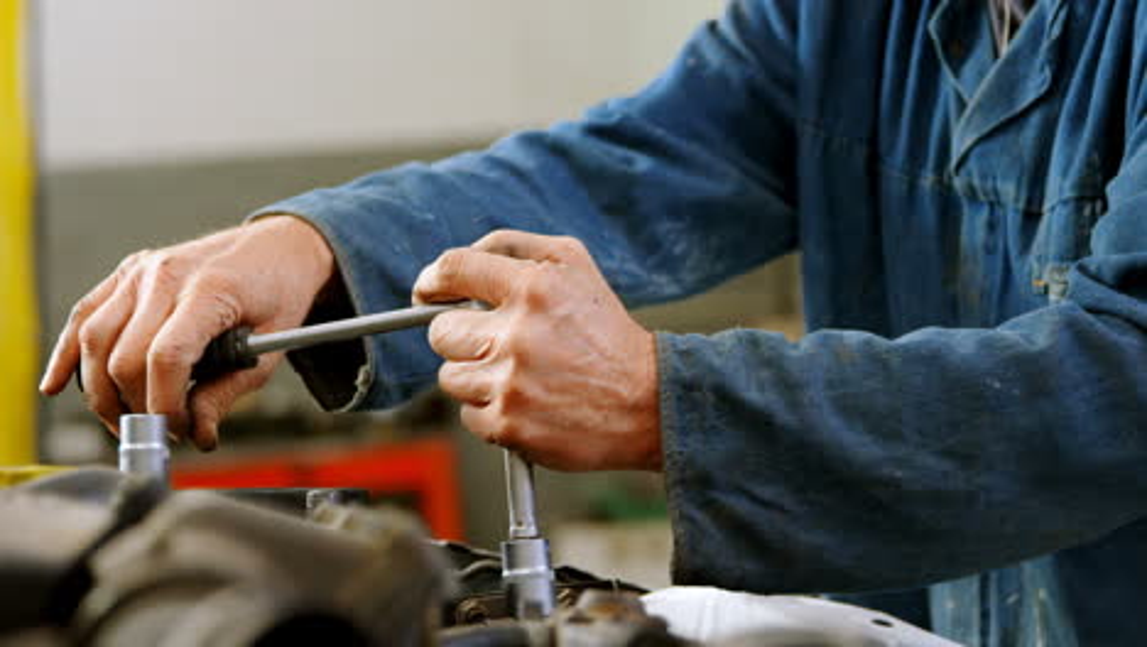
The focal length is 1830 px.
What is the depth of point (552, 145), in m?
1.237
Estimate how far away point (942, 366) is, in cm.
89.7
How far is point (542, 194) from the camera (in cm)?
121.1
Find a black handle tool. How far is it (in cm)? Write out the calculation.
Location: (307, 336)
Edges: (77, 381), (474, 302)
Size in pixels = sqrt((474 - 77)^2 + (381 - 302)^2) = 405 px
Physical size ≈ 22.0 cm
Distance from the camera = focal length * physical size / size in pixels = 1830 * 22.0 / 405 = 99.4 cm
